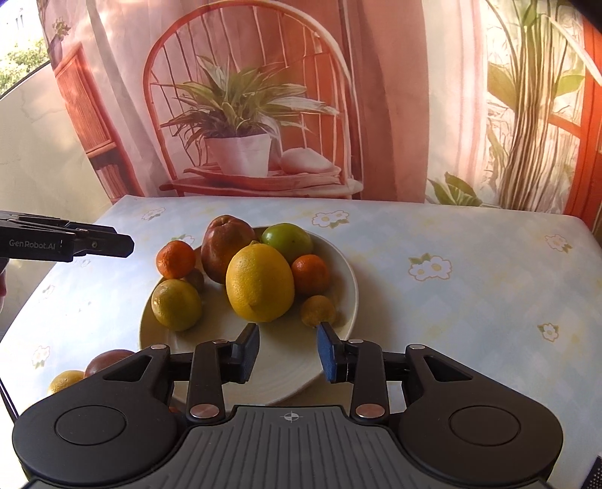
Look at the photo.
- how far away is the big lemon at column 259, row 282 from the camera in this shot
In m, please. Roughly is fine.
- 0.21 m.
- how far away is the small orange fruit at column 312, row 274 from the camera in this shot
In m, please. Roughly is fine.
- 0.23 m.
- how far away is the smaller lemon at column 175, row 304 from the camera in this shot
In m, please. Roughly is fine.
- 0.23 m.
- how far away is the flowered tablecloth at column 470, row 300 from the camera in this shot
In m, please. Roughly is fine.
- 0.21 m.
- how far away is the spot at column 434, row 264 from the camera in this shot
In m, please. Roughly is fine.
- 0.26 m.
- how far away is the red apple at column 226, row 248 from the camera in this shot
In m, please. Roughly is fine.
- 0.25 m.
